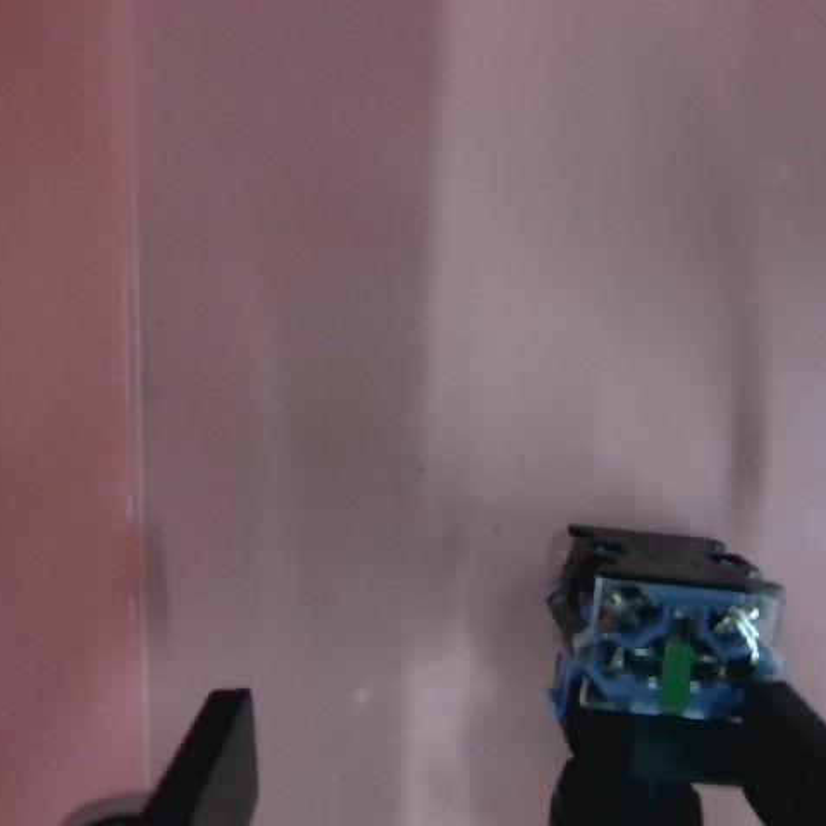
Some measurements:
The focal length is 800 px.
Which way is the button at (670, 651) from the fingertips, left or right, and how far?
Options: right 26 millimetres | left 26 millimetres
right 26 millimetres

